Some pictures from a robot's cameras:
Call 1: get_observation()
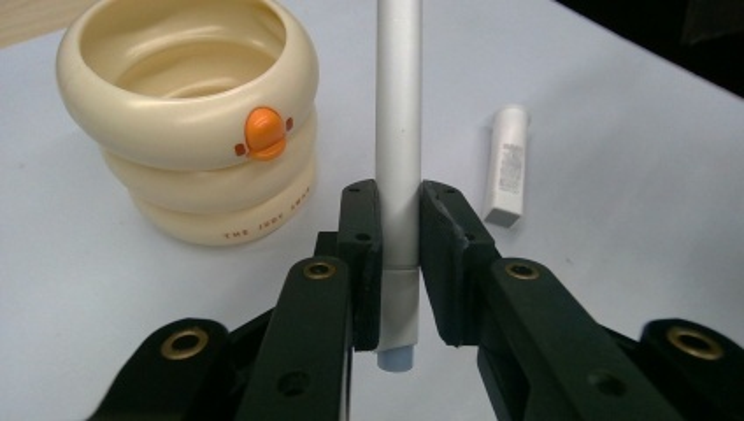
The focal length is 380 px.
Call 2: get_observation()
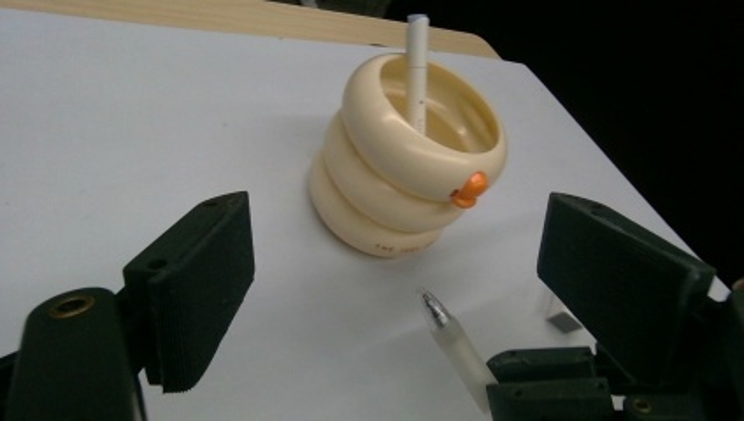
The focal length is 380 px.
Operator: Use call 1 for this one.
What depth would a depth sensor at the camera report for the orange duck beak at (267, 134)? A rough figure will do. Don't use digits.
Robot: six inches
